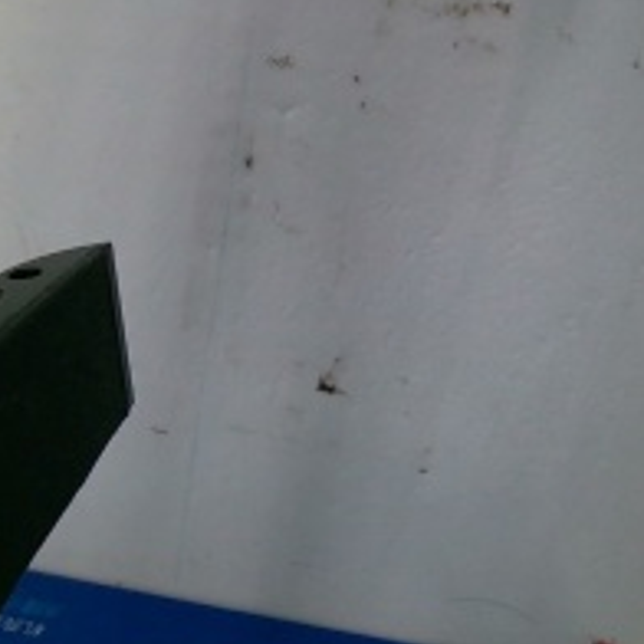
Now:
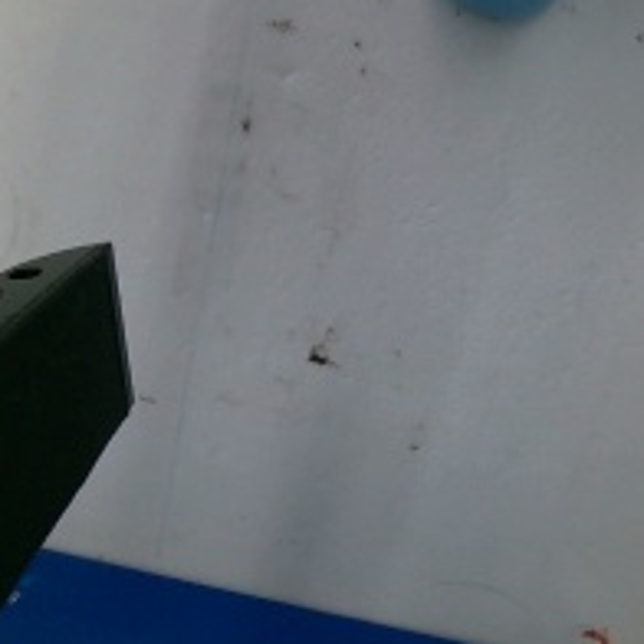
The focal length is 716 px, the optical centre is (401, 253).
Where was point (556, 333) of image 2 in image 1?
[560, 357]
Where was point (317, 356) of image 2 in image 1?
[325, 385]
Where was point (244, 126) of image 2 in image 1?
[247, 163]
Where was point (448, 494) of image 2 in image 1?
[457, 514]
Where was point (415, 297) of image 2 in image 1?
[420, 325]
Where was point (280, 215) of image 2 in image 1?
[285, 249]
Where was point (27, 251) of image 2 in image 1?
hidden
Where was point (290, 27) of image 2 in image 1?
[289, 64]
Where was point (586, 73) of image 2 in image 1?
[584, 102]
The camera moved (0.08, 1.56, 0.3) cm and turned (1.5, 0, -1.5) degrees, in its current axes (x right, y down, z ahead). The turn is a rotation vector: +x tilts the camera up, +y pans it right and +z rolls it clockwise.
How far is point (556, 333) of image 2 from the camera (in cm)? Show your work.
In image 1: (560, 357)
Lens distortion: small
Without the rotation = (560, 357) rotated by (-1.5, 0, 1.5) degrees = (558, 380)
Shift in y = 380 - 333 = 47 px
Pixels from centre = 380 - 253 = 127 px
Depth = (focal length * move down - pixels from centre * move ahead) / shift = (716 * 1.56 - 127 * 0.3) / 47 = (1116.96 - 38.1) / 47 = 1078.86 / 47 = 23.0 cm
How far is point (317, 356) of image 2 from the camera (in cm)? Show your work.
In image 1: (325, 385)
Lens distortion: small
Without the rotation = (325, 385) rotated by (-1.5, 0, 1.5) degrees = (321, 402)
Shift in y = 402 - 356 = 46 px
Pixels from centre = 402 - 253 = 149 px
Depth = (focal length * move down - pixels from centre * move ahead) / shift = (716 * 1.56 - 149 * 0.3) / 46 = (1116.96 - 44.7) / 46 = 1072.26 / 46 = 23.3 cm
